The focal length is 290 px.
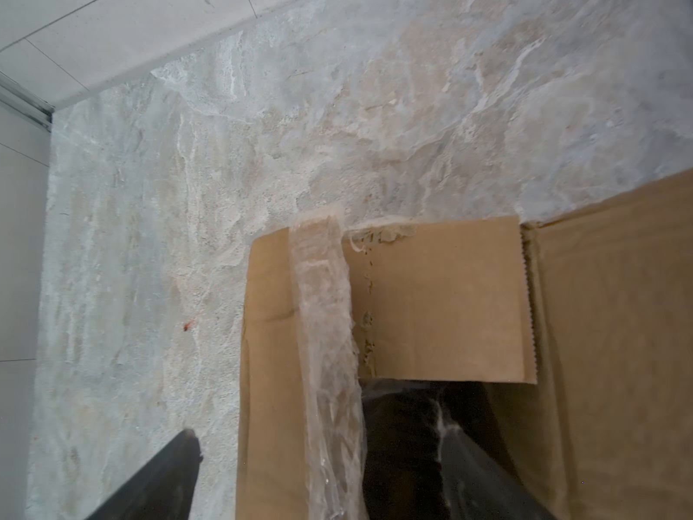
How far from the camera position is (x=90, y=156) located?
0.404 m

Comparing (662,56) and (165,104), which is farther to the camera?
(165,104)

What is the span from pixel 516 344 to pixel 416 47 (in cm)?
33.4

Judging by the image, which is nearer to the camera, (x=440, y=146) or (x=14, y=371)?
(x=440, y=146)

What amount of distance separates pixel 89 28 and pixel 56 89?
132 mm

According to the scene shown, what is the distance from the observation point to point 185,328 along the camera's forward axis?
317 mm

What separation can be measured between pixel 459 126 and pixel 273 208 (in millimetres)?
210

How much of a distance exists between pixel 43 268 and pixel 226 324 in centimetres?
31.4

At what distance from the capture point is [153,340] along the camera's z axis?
32.1 cm

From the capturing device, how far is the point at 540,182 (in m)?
0.287

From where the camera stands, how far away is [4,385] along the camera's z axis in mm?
351

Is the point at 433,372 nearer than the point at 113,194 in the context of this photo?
Yes

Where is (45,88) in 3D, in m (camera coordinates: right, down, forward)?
(-0.486, -0.259, 0.437)

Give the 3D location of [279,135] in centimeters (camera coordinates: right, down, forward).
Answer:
(-8.3, -13.8, 35.0)

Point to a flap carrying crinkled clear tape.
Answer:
(322, 337)

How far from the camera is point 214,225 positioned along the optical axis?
0.339m

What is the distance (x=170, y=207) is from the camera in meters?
0.357

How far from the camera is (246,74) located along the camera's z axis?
0.380 metres
